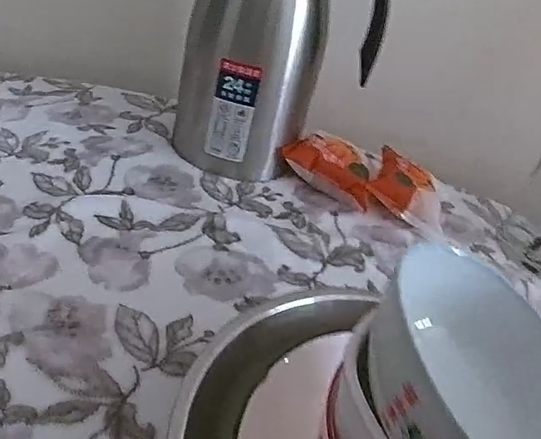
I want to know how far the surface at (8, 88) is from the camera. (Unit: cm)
55.2 centimeters
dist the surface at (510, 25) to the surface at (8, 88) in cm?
60.0 centimeters
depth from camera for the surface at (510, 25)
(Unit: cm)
53.7 centimeters
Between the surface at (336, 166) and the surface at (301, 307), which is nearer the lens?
The surface at (301, 307)
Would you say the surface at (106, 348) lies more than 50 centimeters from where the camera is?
No
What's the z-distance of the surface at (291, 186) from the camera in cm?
50.3 centimeters
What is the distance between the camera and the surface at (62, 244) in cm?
35.8 centimeters
